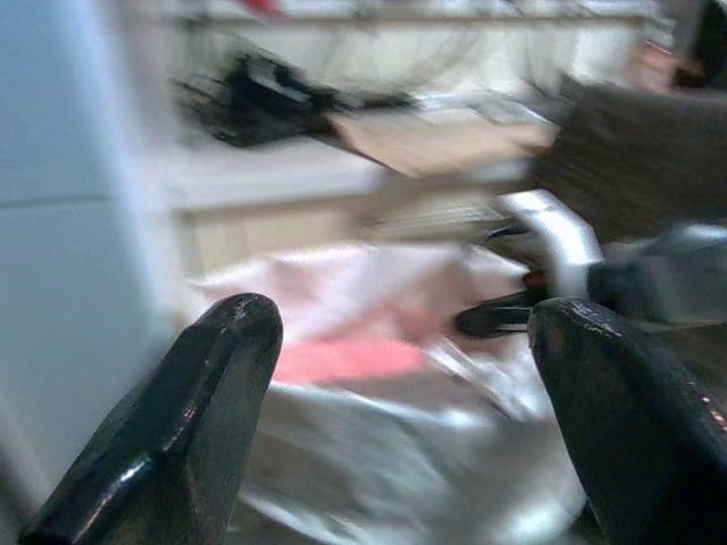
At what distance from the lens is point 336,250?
0.60 meters

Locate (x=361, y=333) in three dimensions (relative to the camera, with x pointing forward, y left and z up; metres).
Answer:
(0.604, 0.009, -0.072)

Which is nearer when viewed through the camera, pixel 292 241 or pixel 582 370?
pixel 582 370

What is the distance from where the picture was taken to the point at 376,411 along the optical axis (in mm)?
311

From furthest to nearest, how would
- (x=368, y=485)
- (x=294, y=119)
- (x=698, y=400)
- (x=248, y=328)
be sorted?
(x=294, y=119) → (x=368, y=485) → (x=248, y=328) → (x=698, y=400)

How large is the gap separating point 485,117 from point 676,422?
87.6 centimetres

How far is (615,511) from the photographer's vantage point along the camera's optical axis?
0.243 ft

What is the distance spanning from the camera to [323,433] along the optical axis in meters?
0.32

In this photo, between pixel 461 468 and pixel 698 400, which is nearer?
pixel 698 400

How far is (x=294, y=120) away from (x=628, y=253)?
67.3 cm

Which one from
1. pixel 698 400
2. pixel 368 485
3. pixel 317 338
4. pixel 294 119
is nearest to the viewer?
pixel 698 400

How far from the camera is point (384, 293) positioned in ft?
2.03

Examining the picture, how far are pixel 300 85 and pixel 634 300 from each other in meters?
0.74

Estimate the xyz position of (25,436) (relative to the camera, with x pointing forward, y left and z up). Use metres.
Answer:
(0.381, 0.285, -0.130)

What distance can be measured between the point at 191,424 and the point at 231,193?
1.845ft

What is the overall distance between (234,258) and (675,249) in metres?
0.52

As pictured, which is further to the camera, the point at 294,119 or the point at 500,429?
the point at 294,119

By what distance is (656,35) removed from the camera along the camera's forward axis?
1116 millimetres

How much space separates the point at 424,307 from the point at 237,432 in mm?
548

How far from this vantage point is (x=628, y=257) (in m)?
0.27

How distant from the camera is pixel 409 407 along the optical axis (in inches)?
12.57

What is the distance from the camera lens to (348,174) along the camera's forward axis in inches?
24.70

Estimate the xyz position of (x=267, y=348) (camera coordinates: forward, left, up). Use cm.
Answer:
(9.5, 2.1, -1.4)
